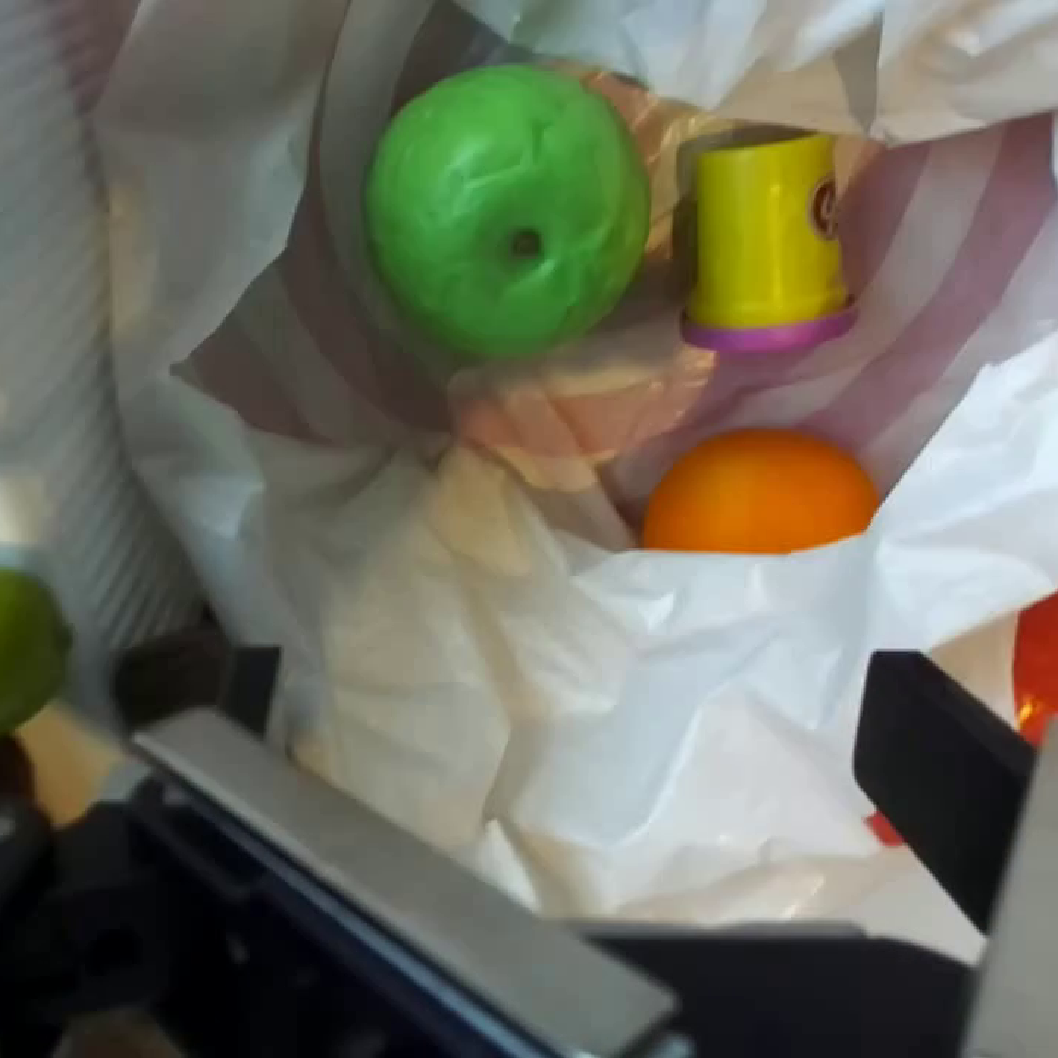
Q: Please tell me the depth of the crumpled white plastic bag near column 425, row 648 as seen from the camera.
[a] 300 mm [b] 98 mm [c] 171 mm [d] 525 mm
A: a
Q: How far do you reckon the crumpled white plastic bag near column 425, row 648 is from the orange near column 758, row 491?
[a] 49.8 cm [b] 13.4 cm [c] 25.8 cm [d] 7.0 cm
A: b
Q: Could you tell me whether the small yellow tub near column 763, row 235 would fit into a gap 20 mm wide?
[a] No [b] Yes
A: a
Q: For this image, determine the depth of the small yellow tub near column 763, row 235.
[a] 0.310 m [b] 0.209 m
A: a
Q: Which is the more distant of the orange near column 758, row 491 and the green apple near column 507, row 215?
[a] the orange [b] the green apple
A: a
